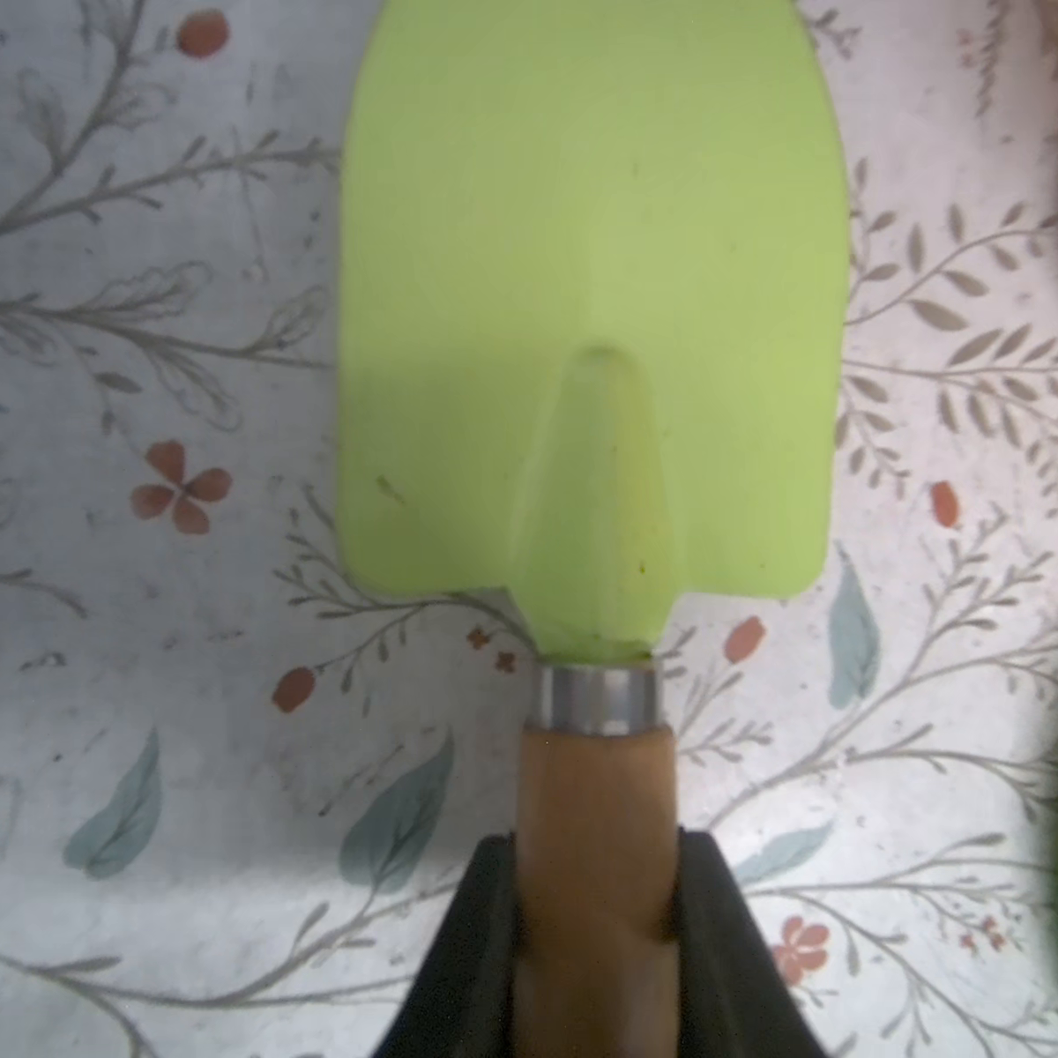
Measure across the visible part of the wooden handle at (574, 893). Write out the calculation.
True size ≈ 2.1 cm
Endpoints: (517, 893), (674, 893)
Size in pixels = 674 - 517 = 157 px
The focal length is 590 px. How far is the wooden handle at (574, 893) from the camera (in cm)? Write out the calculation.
Distance = focal length * true size / size in pixels = 590 * 2.1 / 157 = 7.9 cm
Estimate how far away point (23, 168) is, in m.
0.087
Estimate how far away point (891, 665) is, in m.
0.121
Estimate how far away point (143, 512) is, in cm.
9.5
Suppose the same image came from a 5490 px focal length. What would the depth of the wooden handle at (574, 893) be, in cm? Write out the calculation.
Distance = focal length * true size / size in pixels = 5490 * 2.1 / 157 = 73.4 cm
